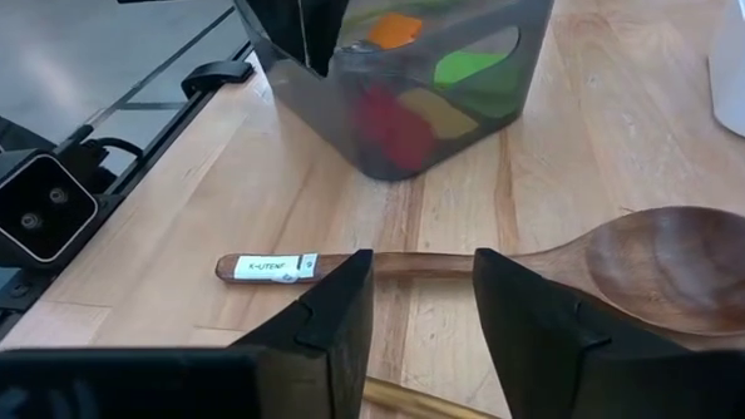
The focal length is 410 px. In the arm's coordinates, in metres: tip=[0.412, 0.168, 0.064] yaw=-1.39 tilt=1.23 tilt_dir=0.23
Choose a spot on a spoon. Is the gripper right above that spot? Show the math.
Spoon: pixel (680, 264)
Spot straight below the gripper: (438, 376)
Gap right in the image ≈ 0.091 m
Gap up in the image ≈ 0.023 m
Image right, in the arm's axes = (cos(yaw), sin(yaw)) = (cos(-1.39), sin(-1.39)) = (0.180, -0.984)
Image up, in the arm's axes = (-sin(yaw), cos(yaw)) = (0.984, 0.180)
Move = gap right * image right + gap up * image up = 0.091 * (0.180, -0.984) + 0.023 * (0.984, 0.180) = (0.039, -0.085) m
Target = tip + move = (0.412, 0.168) + (0.039, -0.085) = (0.451, 0.083) m
Length of the move = sqrt(0.039^2 + (-0.085)^2) = 0.094 m
Lined up (within 0.02 m)? 0.094 >= 0.02, so no
